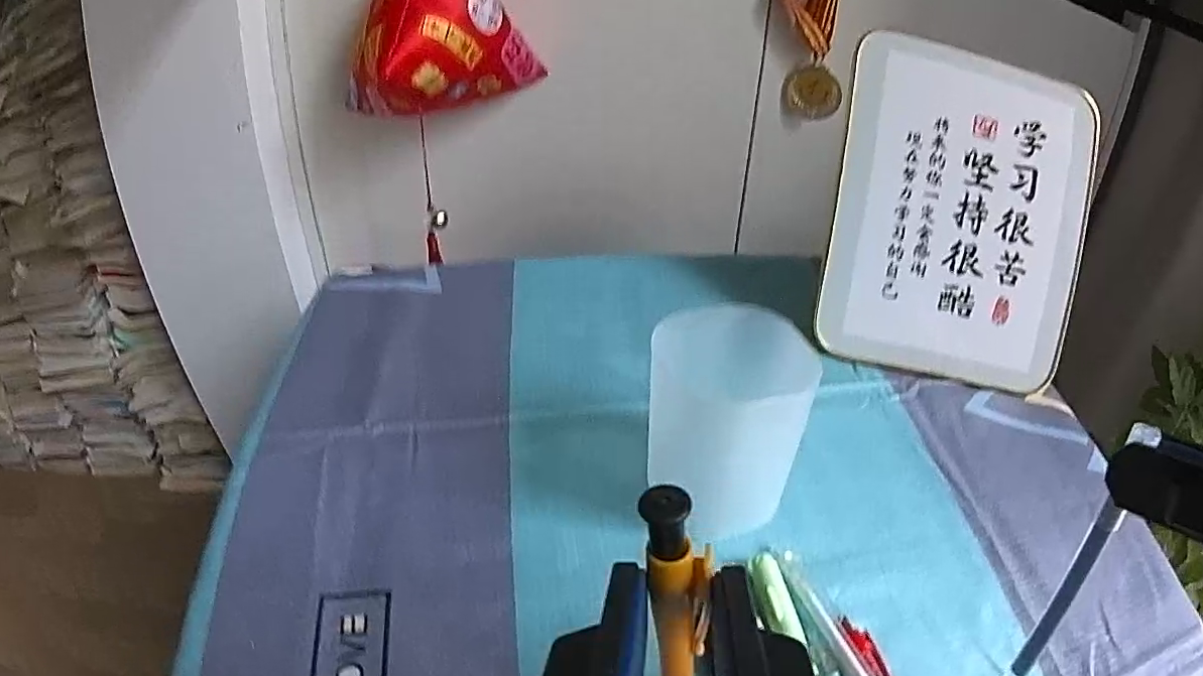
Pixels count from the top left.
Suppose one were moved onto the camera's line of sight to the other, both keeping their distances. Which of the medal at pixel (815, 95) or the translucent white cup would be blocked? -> The medal.
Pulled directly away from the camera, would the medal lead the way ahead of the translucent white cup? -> Yes.
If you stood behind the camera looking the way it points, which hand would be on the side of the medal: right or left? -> Right.
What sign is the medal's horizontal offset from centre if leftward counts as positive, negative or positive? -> Negative.
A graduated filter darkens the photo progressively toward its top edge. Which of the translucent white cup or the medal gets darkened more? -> The medal.
